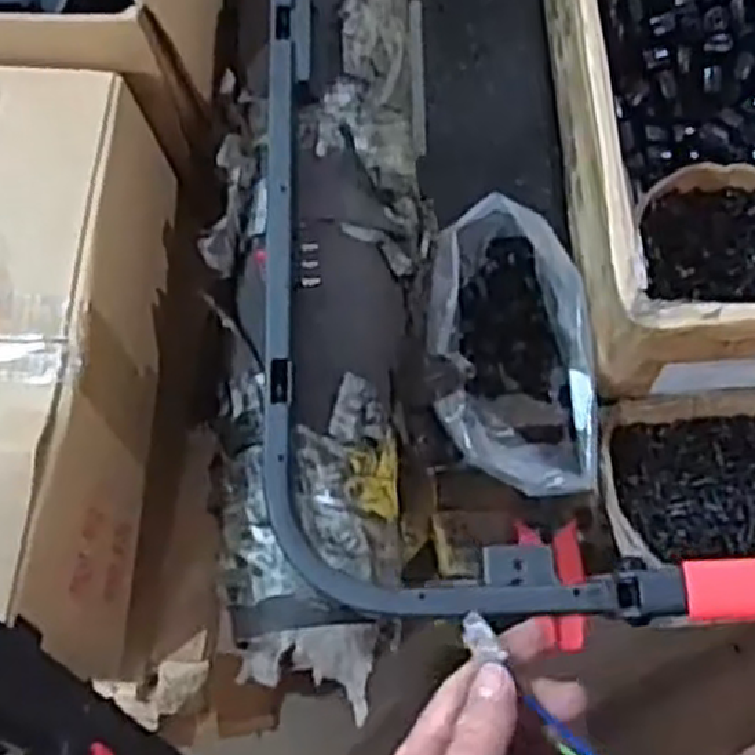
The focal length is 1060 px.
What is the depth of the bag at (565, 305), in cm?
78.0
